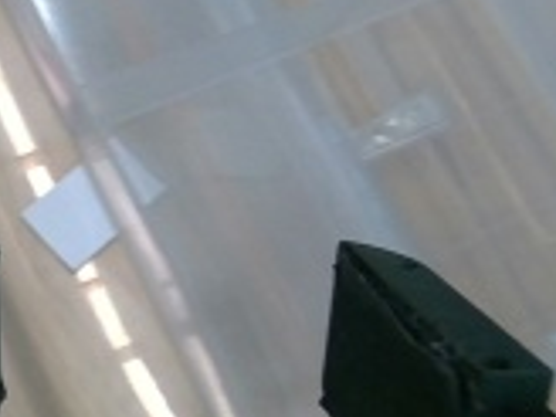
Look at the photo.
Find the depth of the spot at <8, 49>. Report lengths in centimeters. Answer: 30.0
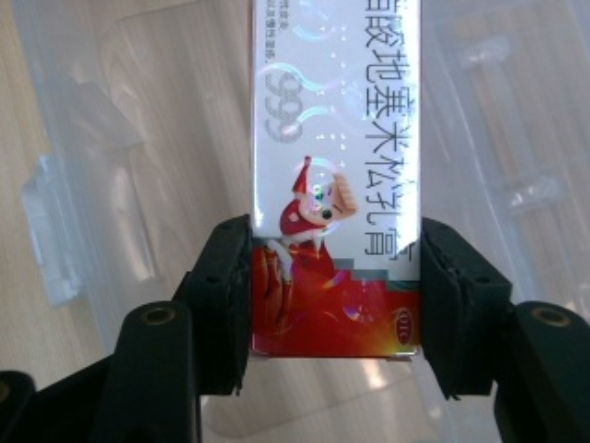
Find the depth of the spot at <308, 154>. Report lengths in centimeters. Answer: 9.2
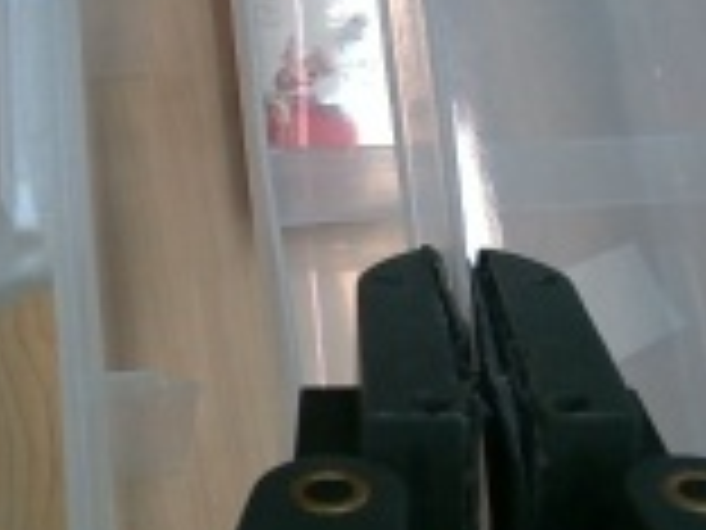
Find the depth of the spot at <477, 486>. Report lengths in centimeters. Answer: 8.3
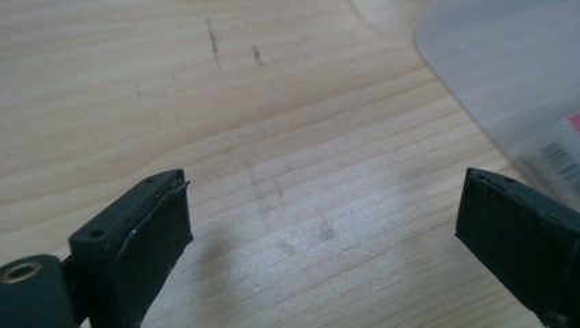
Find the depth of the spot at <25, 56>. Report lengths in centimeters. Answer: 16.1
